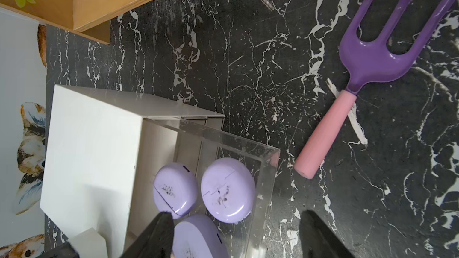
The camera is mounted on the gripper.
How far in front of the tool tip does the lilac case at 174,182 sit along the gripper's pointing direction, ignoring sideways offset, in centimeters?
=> 7.7
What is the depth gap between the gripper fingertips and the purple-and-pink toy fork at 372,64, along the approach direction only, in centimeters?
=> 14.8
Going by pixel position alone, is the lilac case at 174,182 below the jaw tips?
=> no
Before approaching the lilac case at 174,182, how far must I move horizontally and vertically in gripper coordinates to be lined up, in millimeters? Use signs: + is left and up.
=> (60, -57)
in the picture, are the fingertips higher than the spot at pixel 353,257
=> yes
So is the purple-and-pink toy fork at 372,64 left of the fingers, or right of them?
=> right
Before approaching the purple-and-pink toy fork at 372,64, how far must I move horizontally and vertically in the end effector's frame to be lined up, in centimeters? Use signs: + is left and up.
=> (-14.2, 2.9)
